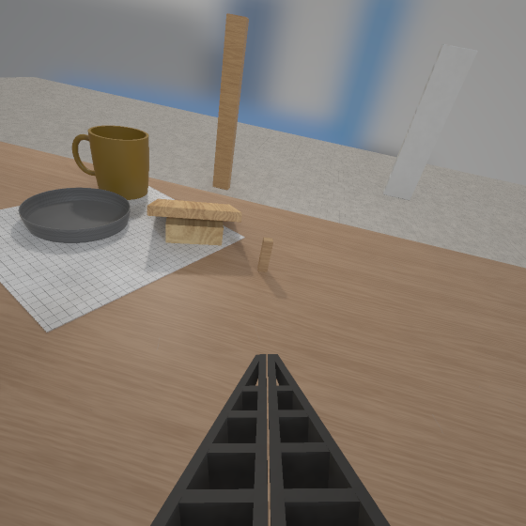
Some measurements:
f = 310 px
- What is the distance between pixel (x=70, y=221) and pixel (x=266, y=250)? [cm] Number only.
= 31.0
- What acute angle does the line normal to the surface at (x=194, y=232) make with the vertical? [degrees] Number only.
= 90
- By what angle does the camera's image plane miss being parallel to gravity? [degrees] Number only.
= 33
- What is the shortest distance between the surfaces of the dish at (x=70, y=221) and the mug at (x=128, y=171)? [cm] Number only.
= 1.8
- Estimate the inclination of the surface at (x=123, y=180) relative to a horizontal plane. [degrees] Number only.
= 86
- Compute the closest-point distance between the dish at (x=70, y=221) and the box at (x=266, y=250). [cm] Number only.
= 21.9
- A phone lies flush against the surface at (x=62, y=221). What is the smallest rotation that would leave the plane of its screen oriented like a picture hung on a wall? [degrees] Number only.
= 90
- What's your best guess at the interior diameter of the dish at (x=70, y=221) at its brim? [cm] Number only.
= 14.7
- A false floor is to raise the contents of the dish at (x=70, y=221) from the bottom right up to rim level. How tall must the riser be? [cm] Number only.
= 2.1
